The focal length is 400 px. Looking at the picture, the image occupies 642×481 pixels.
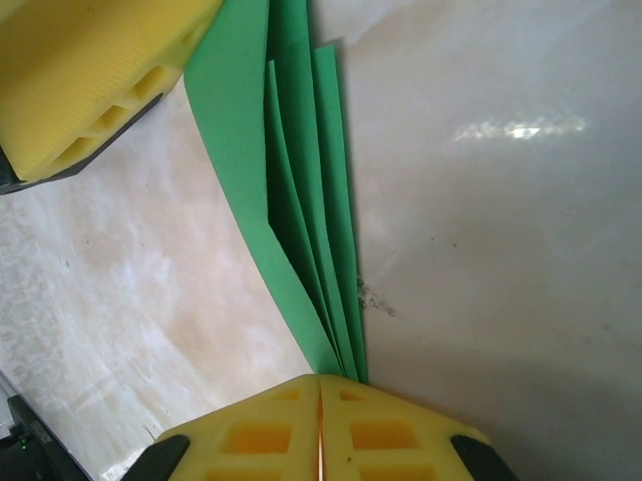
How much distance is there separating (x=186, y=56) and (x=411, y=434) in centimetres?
9.0

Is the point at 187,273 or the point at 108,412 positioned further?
the point at 108,412

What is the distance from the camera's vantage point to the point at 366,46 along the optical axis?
0.066m

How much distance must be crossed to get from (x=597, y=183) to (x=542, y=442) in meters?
0.042

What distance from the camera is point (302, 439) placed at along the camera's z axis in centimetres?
6.3

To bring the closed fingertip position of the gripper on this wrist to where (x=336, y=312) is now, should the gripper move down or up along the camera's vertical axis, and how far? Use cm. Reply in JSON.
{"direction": "up", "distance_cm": 2.1}

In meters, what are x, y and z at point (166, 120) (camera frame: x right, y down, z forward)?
(-0.043, -0.034, 0.108)

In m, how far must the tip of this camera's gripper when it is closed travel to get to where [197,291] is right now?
0.052

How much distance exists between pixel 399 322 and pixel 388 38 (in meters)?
0.050

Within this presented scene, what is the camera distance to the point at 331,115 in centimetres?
7.2

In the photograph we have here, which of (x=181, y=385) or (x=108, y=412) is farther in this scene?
(x=108, y=412)

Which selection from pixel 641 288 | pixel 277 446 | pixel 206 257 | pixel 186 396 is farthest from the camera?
pixel 186 396

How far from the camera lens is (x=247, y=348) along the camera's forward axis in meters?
0.111

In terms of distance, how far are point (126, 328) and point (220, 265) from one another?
8.4cm

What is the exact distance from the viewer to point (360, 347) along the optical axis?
0.082 m

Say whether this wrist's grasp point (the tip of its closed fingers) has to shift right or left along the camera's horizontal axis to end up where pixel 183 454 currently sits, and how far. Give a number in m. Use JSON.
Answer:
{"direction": "left", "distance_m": 0.021}

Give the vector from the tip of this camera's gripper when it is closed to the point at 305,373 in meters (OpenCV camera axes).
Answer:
(-0.005, -0.004, 0.003)

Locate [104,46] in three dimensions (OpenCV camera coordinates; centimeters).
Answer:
(-4.1, -3.8, 7.4)

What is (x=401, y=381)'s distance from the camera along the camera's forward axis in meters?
0.079

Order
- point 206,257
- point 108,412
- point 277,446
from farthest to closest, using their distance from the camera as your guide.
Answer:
point 108,412
point 206,257
point 277,446

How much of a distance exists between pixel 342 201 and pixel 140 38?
0.164 ft

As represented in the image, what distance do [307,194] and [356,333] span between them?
0.099 feet

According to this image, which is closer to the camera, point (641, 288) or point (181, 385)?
point (641, 288)

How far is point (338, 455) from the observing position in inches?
2.29

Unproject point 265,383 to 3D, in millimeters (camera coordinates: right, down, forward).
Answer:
(-16, 39, 110)

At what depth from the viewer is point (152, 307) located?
0.472ft

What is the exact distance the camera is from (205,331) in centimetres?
12.4
